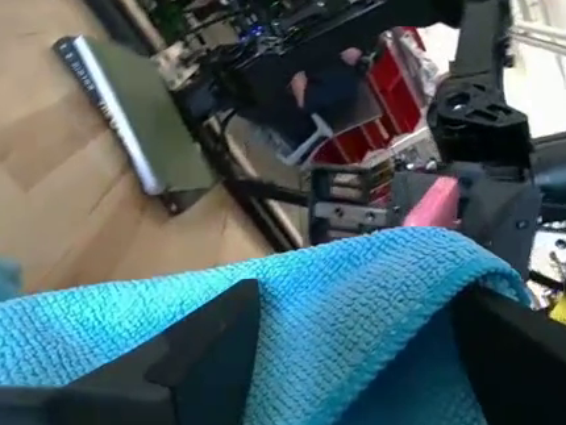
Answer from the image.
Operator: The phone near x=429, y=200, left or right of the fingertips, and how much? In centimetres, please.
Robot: right by 4.3 centimetres
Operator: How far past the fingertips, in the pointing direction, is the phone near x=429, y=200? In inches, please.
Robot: approximately 3.7 inches
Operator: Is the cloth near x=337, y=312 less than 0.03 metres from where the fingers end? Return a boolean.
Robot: true
